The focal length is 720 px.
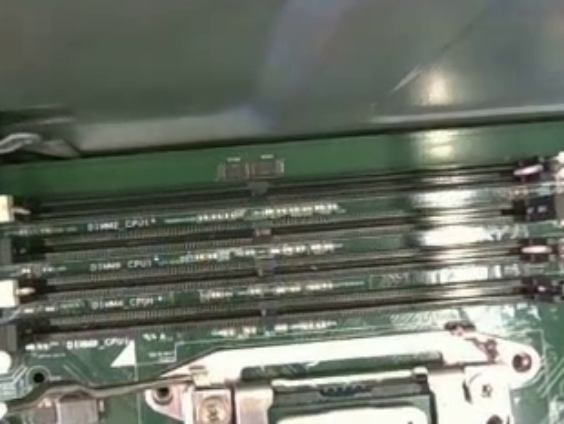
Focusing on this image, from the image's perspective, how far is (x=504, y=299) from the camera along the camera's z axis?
19.6 centimetres

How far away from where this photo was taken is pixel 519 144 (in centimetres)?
19.9

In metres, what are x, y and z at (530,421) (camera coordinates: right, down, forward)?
(0.064, 0.055, 0.196)

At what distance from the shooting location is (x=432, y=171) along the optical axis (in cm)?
19.5

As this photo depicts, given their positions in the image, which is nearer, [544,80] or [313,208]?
[544,80]

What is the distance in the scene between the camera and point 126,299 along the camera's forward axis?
184mm

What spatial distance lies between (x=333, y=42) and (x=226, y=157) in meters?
0.078

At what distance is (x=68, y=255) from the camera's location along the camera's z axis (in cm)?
18.2

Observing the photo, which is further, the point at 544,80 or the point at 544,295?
the point at 544,295

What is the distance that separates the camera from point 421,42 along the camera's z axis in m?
0.120

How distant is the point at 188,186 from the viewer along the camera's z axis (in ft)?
0.617

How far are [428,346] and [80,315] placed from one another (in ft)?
0.298

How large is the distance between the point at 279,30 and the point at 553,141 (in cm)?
11.8

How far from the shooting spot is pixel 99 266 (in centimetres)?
18.3

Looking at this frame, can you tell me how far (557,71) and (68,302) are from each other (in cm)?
12.6

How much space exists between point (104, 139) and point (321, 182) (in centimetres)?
5.8

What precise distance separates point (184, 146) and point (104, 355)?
5.9 cm

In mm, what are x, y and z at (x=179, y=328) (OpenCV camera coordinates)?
(-27, 30, 186)

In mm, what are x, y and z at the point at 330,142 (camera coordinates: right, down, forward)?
(12, -18, 193)

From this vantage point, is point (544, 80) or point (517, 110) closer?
point (544, 80)

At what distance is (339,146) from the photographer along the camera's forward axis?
19.4 centimetres
